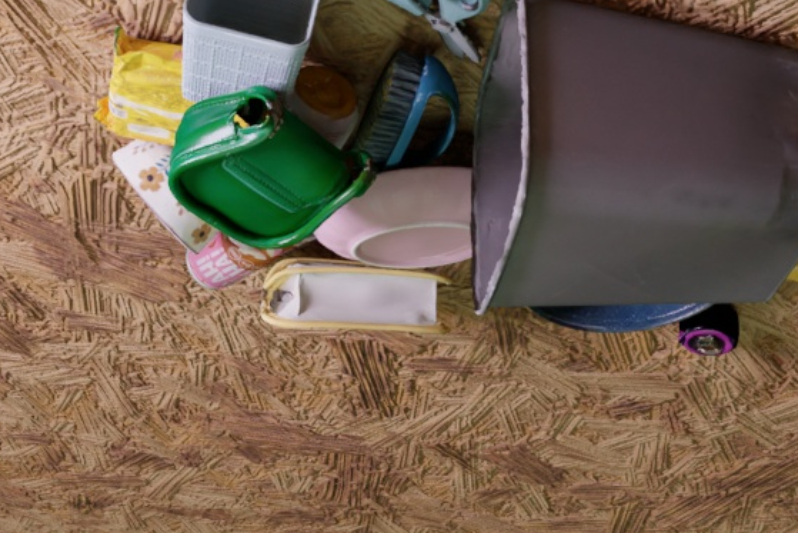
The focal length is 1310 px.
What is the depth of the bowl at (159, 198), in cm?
113.0
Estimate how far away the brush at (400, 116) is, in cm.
104.0
